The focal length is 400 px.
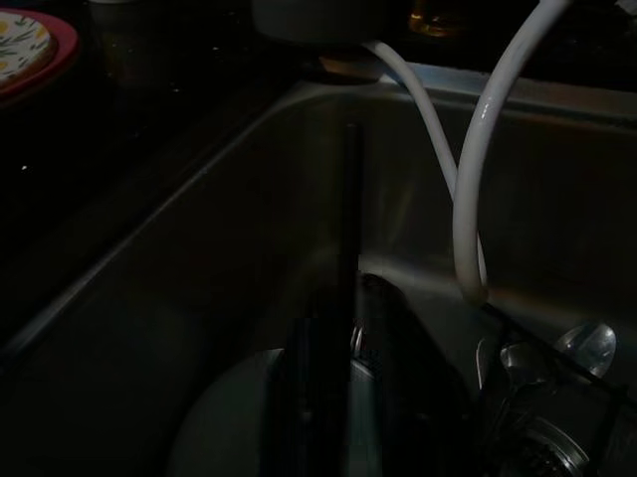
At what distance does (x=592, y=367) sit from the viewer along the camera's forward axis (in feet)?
1.074

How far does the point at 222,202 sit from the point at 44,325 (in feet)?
0.399

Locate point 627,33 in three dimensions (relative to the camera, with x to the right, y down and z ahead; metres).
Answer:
(0.230, -0.146, 0.299)

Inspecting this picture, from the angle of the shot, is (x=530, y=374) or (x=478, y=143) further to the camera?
(x=530, y=374)

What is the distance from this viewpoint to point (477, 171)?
175 mm

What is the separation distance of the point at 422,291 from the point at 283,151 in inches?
7.46

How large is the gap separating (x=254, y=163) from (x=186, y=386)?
15.4 cm

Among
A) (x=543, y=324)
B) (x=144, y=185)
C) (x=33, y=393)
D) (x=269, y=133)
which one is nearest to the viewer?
(x=33, y=393)

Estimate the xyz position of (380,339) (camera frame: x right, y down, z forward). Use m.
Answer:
(0.012, 0.022, 0.080)

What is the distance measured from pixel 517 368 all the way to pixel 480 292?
0.593 feet

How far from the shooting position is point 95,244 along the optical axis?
175 mm

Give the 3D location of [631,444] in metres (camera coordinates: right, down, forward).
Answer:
(0.232, 0.161, 0.295)

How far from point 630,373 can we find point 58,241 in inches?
16.20

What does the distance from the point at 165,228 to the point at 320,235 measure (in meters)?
0.185

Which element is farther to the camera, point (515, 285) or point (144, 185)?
point (515, 285)

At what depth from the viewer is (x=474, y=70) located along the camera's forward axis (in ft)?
0.998

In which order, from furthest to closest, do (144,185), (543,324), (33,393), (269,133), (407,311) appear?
(543,324)
(269,133)
(144,185)
(33,393)
(407,311)

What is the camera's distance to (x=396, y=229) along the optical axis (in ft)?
1.220

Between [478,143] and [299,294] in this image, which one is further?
[299,294]

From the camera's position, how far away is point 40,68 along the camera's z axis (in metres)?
0.206

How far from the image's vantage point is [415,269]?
38.5 centimetres

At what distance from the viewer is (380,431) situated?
0.216 feet

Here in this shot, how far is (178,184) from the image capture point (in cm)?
21.6
